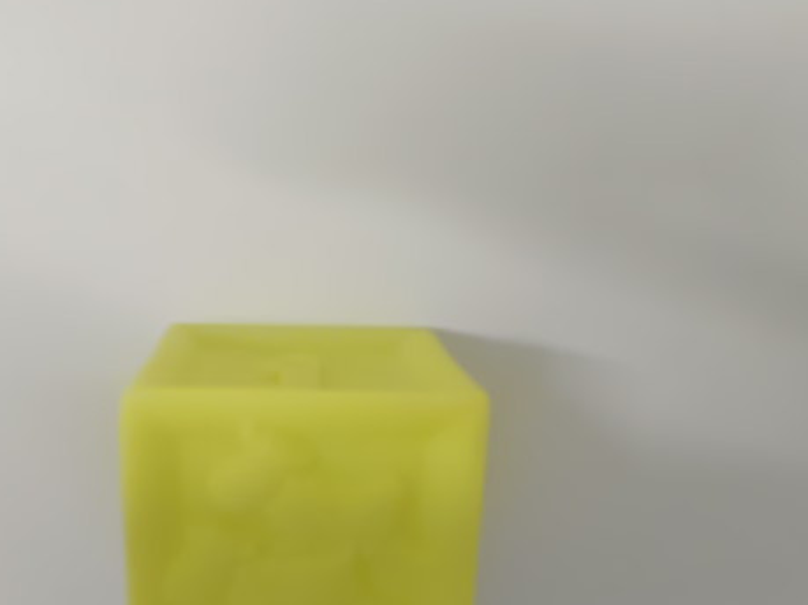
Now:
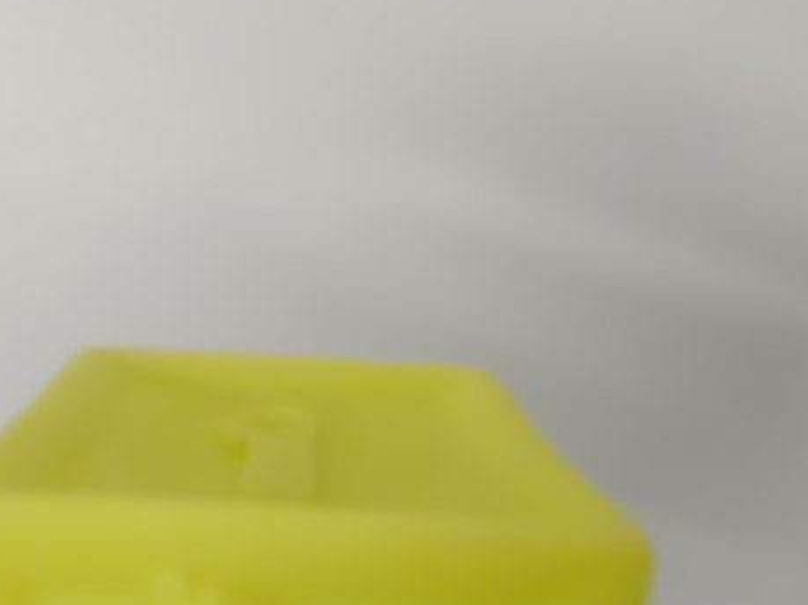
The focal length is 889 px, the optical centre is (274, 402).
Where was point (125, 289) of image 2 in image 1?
[25, 465]
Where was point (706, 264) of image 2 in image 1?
out of view
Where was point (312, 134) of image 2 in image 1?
[367, 169]
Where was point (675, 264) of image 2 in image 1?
out of view
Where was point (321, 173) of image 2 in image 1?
[386, 242]
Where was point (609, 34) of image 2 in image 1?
out of view
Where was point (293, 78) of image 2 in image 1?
[327, 60]
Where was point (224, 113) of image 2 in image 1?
[194, 134]
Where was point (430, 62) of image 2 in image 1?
[602, 18]
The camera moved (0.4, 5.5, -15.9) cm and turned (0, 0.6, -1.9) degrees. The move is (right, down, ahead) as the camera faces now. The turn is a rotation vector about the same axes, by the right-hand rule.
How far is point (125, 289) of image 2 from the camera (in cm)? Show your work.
Match in image 1: (25, 465)
Lens distortion: small
With the camera's turn undone = (25, 465) rotated by (0, -0.6, 1.9) degrees = (13, 457)
Disparity in y = 457 − 289 = 168 px
Pixels from centre = 457 − 402 = 55 px
Depth = (focal length × move down − pixels from centre × move ahead) / disparity = (889 × 5.5 − 55 × (-15.9)) / 168 = (4889.5 − (-874.5)) / 168 = 5764 / 168 = 34.3 cm
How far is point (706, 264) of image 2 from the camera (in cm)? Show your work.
Match in image 1: out of view, so can't triangulate
Estimated depth ≈ 34.0 cm
